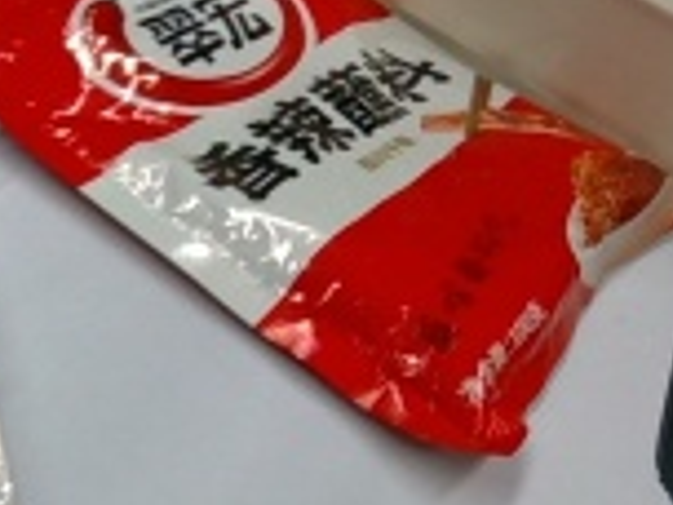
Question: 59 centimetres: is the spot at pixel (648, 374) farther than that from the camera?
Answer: no

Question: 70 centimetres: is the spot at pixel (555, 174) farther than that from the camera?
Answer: no

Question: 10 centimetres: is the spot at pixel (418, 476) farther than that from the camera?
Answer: yes

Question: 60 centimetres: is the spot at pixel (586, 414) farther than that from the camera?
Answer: no

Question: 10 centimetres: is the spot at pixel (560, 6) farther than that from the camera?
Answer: yes

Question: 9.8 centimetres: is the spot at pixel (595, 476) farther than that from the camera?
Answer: yes

